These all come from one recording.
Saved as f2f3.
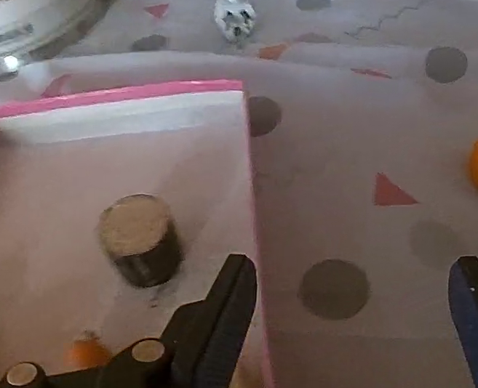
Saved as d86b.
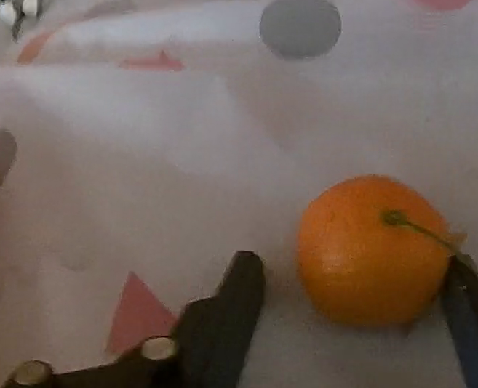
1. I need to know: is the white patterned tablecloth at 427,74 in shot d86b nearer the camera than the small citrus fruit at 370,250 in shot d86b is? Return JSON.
{"result": false}
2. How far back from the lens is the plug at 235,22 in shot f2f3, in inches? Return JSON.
{"result_in": 13}
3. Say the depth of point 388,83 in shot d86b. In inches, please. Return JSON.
{"result_in": 6}
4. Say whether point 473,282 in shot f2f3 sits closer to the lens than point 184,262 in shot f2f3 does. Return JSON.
{"result": true}
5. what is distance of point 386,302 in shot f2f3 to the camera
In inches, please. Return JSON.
{"result_in": 7}
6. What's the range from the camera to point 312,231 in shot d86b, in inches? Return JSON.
{"result_in": 4}
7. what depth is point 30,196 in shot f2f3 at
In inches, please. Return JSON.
{"result_in": 10}
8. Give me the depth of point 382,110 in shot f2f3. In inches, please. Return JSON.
{"result_in": 10}
